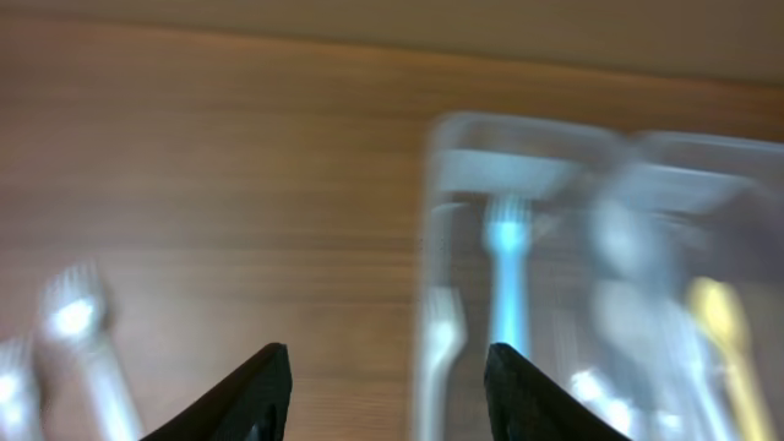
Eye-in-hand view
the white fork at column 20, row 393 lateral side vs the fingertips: left
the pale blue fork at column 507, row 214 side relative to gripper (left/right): right
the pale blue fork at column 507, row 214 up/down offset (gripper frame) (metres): down by 0.076
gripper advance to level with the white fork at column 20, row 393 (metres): 0.115
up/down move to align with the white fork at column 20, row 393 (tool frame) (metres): down by 0.147
